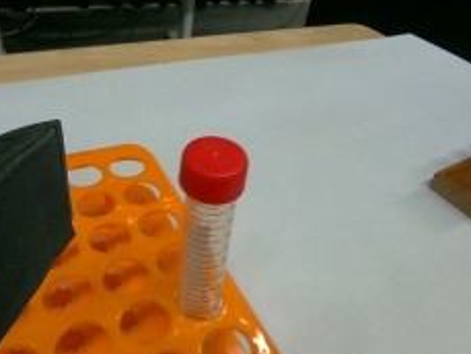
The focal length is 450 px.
**Question:** Give me the width of the red cap, please. (Unit: cm) Return JSON.
**Answer:** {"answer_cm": 1.9}

